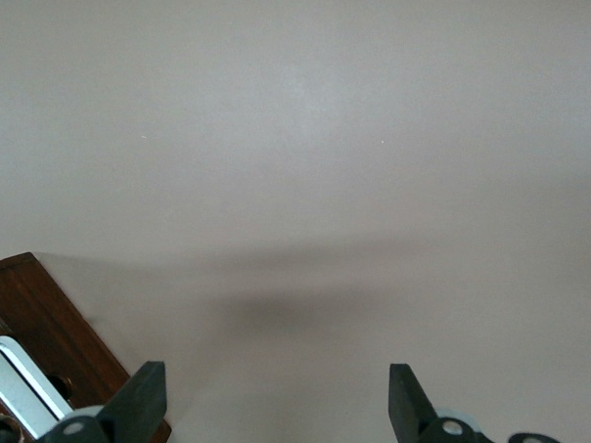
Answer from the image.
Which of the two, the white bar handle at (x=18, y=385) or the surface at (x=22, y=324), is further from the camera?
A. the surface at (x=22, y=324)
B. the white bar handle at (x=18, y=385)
A. the surface at (x=22, y=324)
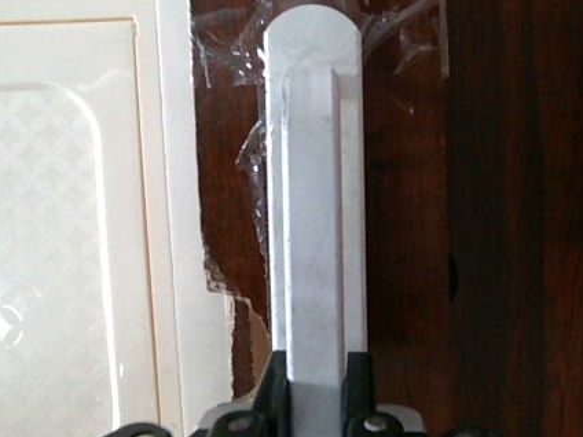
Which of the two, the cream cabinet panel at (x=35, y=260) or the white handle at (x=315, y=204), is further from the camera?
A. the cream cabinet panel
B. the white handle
A. the cream cabinet panel
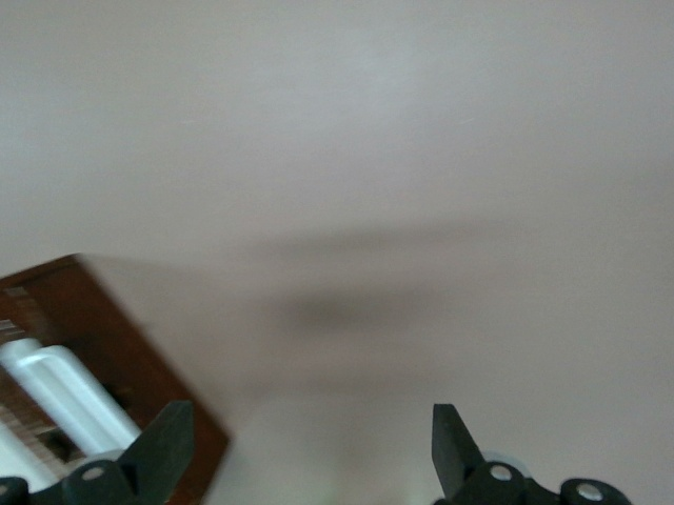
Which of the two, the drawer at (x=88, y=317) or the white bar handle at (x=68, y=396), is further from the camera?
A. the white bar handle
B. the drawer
B. the drawer
